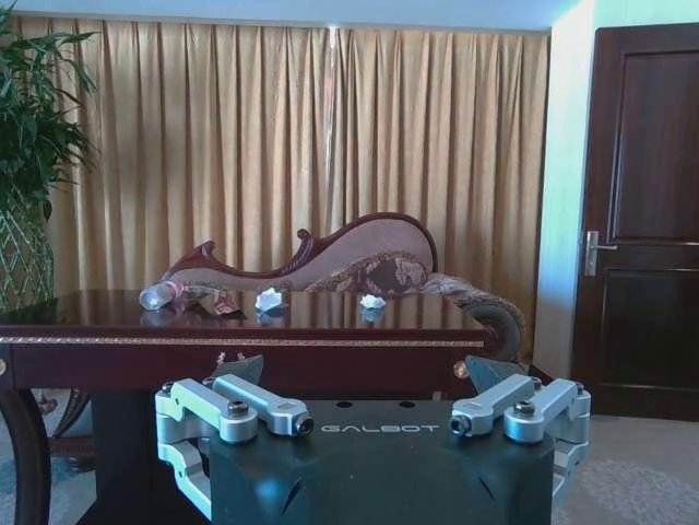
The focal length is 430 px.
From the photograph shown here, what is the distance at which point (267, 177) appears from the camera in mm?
3074

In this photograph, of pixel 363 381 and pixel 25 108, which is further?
pixel 25 108

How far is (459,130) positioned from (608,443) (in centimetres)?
218.0

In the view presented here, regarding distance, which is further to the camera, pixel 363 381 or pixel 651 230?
pixel 651 230

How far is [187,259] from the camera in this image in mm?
2560

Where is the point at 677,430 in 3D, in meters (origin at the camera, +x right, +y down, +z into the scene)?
(1.698, 0.847, 2.168)

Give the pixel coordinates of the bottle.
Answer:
(161, 293)

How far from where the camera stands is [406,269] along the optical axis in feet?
7.681

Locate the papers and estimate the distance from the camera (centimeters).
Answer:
(268,301), 113.7 centimeters

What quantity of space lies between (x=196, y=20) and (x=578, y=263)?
9.463 ft

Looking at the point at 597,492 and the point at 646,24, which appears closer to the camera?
the point at 597,492

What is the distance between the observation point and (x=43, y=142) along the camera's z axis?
2.272 meters

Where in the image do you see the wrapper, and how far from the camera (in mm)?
[218,305], 1123 mm

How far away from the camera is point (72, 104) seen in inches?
114.74

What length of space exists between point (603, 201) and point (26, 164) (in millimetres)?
3070

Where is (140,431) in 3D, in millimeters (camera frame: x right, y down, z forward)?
(-664, 540, 1374)

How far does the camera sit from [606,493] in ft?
5.458

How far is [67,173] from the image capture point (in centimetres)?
293.8

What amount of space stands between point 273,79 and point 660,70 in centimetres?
227.6

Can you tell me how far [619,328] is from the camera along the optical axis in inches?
89.63
